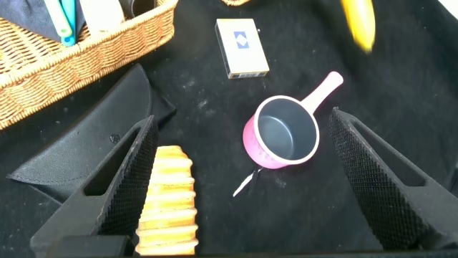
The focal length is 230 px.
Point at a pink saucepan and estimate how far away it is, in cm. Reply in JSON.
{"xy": [280, 131], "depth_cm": 33.3}
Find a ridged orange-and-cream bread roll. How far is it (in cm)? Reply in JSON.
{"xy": [167, 226], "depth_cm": 22.6}
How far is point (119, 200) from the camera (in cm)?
7.8
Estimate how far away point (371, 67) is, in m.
0.429
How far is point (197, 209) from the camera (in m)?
0.272
